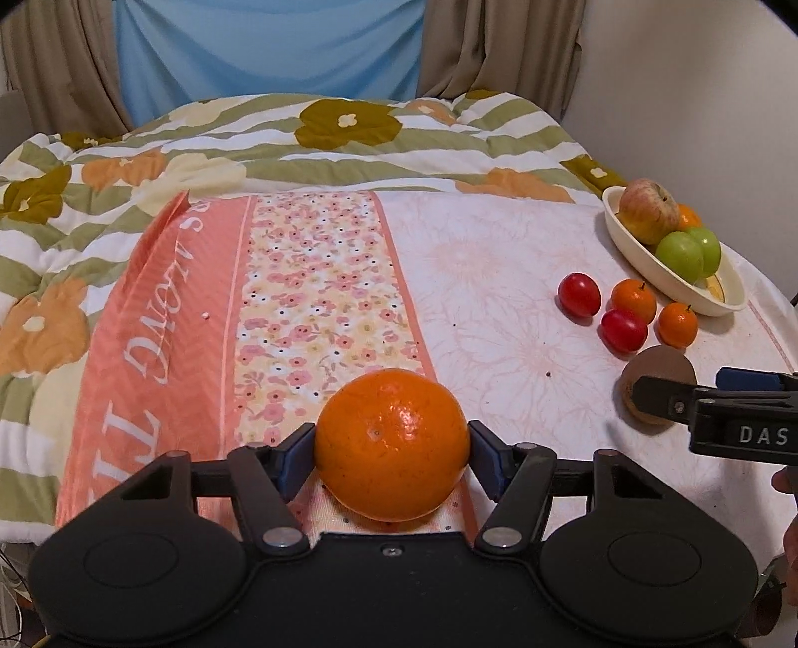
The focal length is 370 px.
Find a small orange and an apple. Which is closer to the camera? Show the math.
Small orange: pixel (392, 448), depth ≈ 12.1 cm
Apple: pixel (680, 252), depth ≈ 25.5 cm
Depths: 12.1 < 25.5
Closer to the camera: small orange
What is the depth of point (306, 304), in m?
0.226
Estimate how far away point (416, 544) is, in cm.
6.1
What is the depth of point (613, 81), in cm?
90.9
